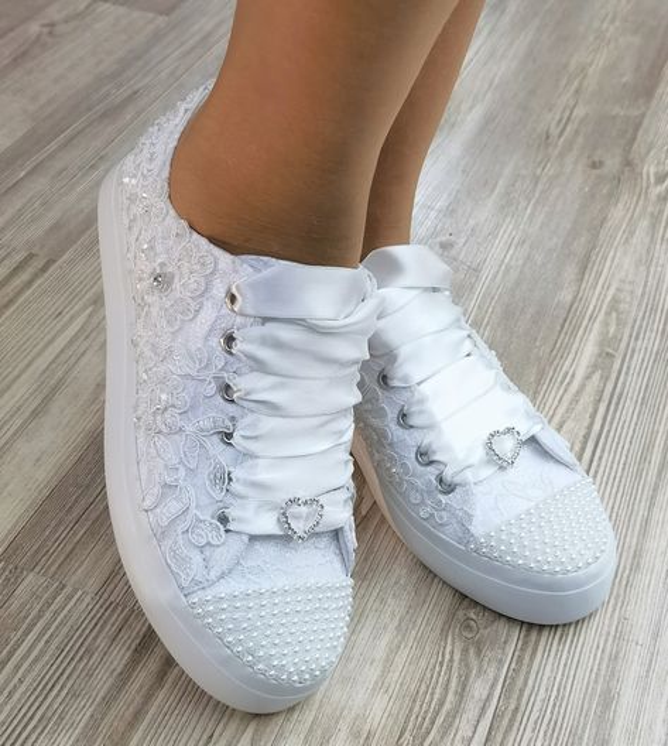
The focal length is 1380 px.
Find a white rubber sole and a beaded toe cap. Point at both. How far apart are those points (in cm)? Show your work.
White rubber sole: at (136, 519), depth ≈ 61.2 cm
Beaded toe cap: at (281, 628), depth ≈ 59.4 cm
Difference across the image ≈ 7.9 cm
Depth difference = 61.2 − 59.4 = 1.8 cm
Distance = √(difference across the image² + depth difference²) = √(7.9² + 1.8²) = 8.1 cm
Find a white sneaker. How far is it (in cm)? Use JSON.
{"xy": [230, 437], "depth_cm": 60.9}
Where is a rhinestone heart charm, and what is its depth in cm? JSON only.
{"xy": [301, 516], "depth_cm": 61.0}
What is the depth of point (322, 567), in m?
0.618
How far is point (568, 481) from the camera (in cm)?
67.2
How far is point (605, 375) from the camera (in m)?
0.801
